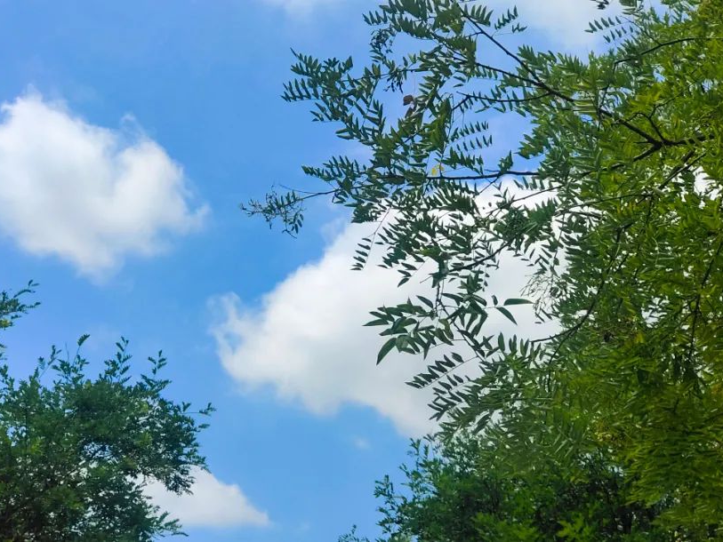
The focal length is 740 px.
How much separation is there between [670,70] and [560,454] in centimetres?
336

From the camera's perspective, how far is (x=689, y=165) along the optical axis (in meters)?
5.67

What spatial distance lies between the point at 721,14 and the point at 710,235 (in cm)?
229

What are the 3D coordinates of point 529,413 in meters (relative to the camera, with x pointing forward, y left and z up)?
(4.54, -1.02, -0.86)

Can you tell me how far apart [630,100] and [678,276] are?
4.56 feet

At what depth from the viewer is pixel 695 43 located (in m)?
6.46

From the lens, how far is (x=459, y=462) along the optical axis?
1488 centimetres

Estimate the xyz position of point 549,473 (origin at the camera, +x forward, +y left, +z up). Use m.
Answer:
(12.92, -3.22, -3.48)

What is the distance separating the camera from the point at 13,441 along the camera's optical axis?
49.0 feet

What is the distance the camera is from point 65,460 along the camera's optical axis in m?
14.9

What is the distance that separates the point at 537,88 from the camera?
5.70 metres

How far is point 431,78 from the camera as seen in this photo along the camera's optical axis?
16.4 feet

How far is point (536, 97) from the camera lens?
5.08 m

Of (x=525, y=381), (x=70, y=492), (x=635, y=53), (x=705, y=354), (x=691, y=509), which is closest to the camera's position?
(x=525, y=381)

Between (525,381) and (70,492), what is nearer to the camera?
(525,381)

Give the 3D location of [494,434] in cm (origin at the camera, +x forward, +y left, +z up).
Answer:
(470, -84, -103)

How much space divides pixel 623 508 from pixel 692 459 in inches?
307

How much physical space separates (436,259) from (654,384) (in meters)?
2.74

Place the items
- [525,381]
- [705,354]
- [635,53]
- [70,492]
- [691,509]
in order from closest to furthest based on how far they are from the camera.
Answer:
[525,381] < [635,53] < [705,354] < [691,509] < [70,492]

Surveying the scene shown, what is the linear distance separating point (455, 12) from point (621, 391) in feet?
10.0

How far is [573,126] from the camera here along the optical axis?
15.7ft

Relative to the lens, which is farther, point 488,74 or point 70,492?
point 70,492

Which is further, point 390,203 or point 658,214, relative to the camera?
point 658,214
